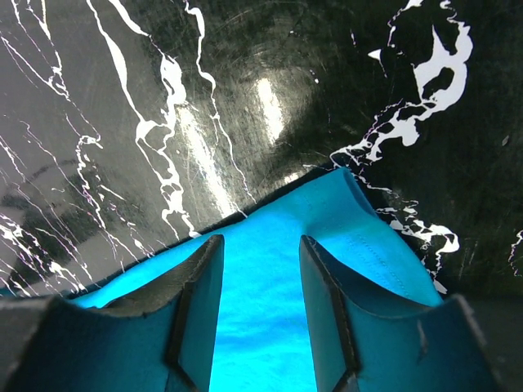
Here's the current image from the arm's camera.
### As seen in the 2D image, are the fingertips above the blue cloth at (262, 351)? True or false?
True

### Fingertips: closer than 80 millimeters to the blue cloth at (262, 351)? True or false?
False

